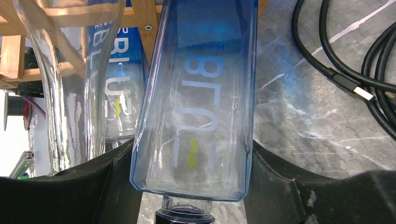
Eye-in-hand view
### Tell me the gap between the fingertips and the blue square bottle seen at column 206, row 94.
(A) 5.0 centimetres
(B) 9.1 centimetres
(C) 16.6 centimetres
(A)

